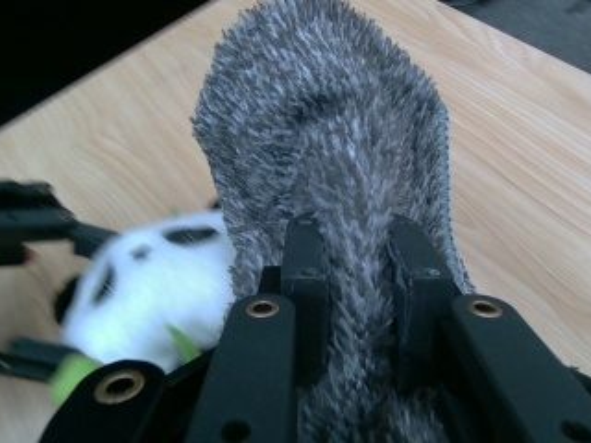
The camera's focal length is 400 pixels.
Query: Between pixel column 198, row 196 and pixel column 187, row 266, what's closest to the camera?
Result: pixel column 187, row 266
Query: Does pixel column 37, row 111 sit beyond the 20 cm mark from the camera? Reply YES or NO.
Result: YES
Query: From the camera's point of view, is the panda located at column 157, row 266 or pixel column 418, row 366 farther away?
Result: the panda located at column 157, row 266
Query: When you look at this photo, can you tell me which of the two, pixel column 36, row 185 or pixel column 422, row 287, is positioned farther away from the camera that took it?
Result: pixel column 36, row 185
Query: How far does pixel column 355, row 296 lie from the point of view of this shot?
Result: 8.5 cm
